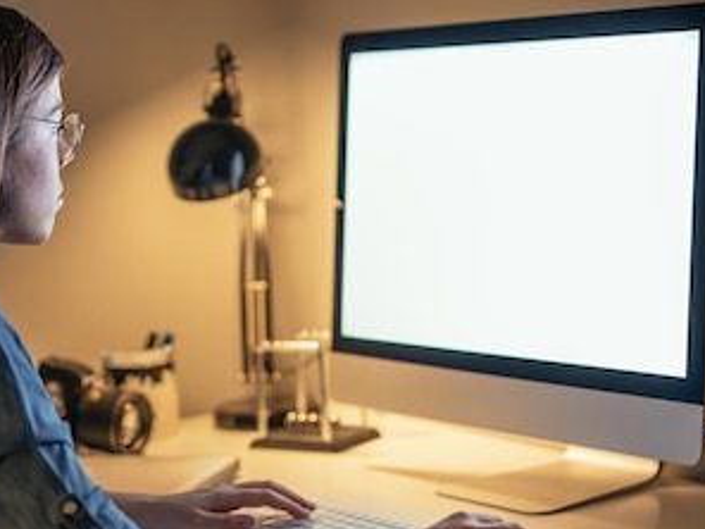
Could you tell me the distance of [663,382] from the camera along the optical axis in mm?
1626

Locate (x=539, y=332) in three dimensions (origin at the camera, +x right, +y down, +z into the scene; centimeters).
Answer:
(20, 7, 176)

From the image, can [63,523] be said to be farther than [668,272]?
No

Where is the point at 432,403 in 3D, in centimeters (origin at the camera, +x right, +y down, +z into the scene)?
(9, 16, 190)

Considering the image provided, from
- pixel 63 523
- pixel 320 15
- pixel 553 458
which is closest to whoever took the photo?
pixel 63 523

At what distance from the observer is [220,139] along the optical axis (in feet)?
7.02

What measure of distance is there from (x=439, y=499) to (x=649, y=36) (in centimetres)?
55

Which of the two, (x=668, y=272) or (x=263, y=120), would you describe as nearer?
(x=668, y=272)

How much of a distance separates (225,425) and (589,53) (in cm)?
81

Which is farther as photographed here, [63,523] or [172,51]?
[172,51]

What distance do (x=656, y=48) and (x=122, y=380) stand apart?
2.81 ft

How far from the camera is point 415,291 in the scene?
1927 millimetres

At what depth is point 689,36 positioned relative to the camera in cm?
161

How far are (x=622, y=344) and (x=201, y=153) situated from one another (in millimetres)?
692

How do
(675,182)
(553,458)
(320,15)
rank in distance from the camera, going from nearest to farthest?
1. (675,182)
2. (553,458)
3. (320,15)

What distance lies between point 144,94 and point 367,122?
1.43 ft

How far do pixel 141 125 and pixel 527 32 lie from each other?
72 centimetres

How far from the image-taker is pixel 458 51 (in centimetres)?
185

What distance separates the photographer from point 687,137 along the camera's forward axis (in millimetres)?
1608

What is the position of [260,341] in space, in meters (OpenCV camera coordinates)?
(-0.12, 0.10, 2.23)

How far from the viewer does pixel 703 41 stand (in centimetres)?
159

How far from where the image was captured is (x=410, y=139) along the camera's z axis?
75.9 inches

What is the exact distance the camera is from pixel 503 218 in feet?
5.93
